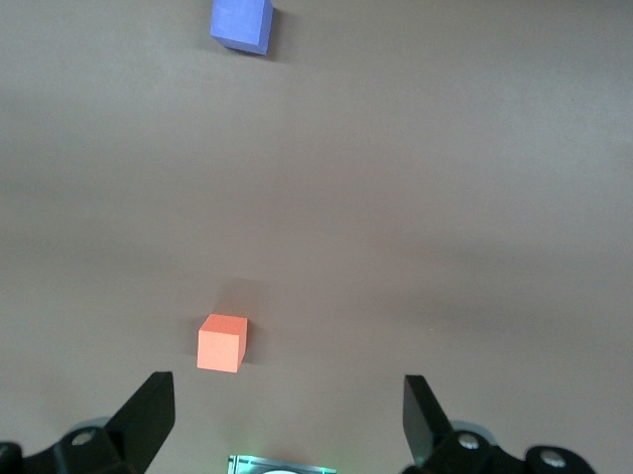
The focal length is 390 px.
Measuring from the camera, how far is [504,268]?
23.24 inches

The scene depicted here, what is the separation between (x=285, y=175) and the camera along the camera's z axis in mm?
566

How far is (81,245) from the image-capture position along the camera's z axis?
601 mm

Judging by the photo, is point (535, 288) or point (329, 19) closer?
point (329, 19)

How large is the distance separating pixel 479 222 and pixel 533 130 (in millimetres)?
147

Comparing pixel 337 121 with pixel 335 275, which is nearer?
pixel 337 121

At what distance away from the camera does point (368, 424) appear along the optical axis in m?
0.665

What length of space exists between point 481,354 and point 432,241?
0.211 meters

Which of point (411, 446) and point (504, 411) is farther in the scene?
point (504, 411)

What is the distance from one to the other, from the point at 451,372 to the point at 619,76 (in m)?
0.491

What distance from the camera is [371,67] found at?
1.732ft

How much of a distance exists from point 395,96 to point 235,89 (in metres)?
0.221

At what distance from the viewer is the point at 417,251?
0.588m

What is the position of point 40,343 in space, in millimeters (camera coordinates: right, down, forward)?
(-460, 178, 644)

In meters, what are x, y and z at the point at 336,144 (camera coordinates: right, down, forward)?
(0.028, -0.131, 0.554)

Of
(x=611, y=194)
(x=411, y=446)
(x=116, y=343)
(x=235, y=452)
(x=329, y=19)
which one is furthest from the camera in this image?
(x=235, y=452)

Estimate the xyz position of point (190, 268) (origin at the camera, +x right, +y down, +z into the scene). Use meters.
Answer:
(-0.196, 0.049, 0.606)

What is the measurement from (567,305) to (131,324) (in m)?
0.696

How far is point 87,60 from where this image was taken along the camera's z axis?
536mm

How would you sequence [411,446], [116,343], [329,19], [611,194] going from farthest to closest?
[116,343] > [611,194] > [329,19] > [411,446]

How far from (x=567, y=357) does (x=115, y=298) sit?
2.415ft

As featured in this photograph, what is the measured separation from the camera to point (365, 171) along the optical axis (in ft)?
1.843

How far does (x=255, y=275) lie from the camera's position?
23.82 inches
